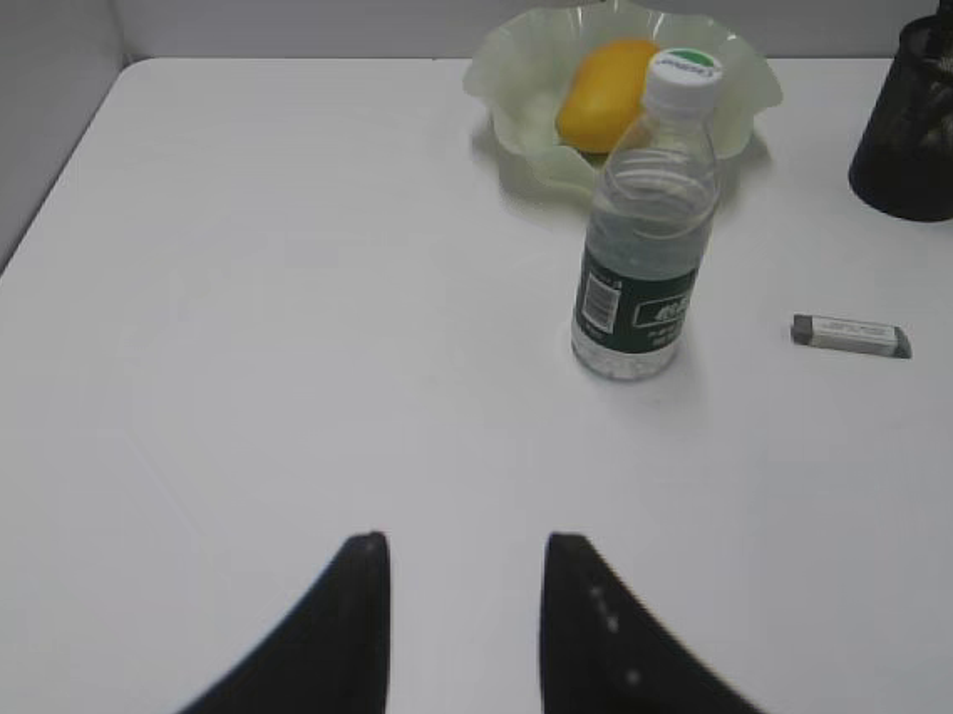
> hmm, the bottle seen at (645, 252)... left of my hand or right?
right
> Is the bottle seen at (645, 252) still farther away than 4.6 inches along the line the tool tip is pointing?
Yes
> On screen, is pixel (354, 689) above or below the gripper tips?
Below
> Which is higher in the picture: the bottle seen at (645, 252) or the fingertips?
The bottle seen at (645, 252)
